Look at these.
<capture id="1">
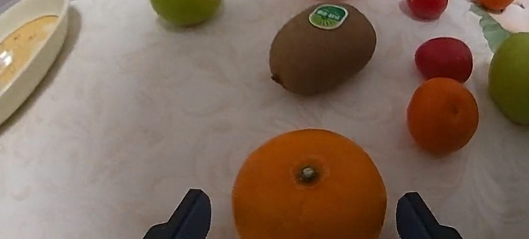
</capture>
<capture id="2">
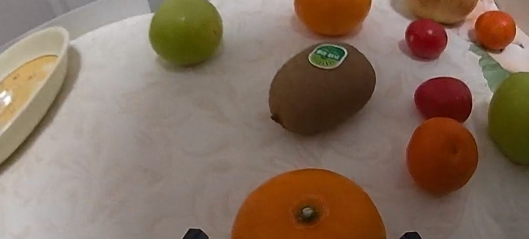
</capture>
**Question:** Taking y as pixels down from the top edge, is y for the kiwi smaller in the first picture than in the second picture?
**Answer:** Yes.

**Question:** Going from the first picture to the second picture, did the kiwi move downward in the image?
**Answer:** Yes.

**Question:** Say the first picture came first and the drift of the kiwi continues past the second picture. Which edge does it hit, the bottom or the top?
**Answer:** The bottom.

